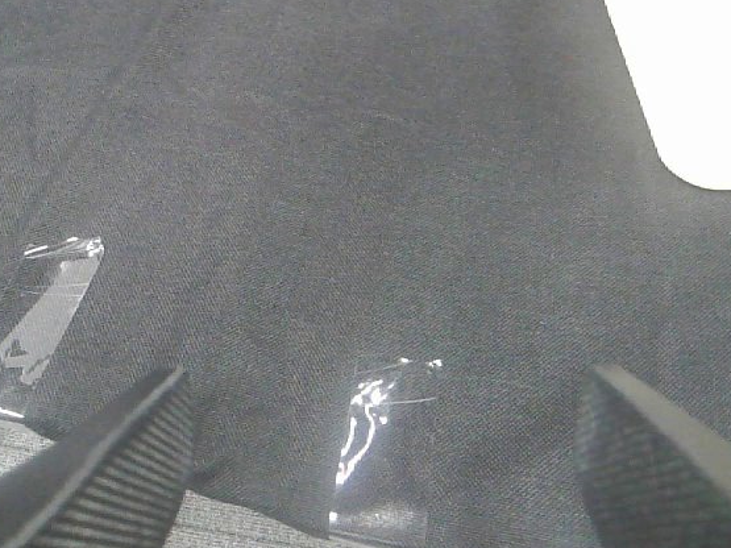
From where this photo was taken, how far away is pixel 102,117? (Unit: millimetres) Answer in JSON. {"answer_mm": 453}
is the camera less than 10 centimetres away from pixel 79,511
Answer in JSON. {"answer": true}
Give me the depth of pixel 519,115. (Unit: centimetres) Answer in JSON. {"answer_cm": 43.8}
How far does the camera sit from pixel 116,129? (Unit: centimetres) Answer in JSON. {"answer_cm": 44.6}
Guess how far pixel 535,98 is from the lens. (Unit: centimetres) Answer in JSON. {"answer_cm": 44.6}
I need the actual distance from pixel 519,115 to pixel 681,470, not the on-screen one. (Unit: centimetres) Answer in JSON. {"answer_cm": 38.1}
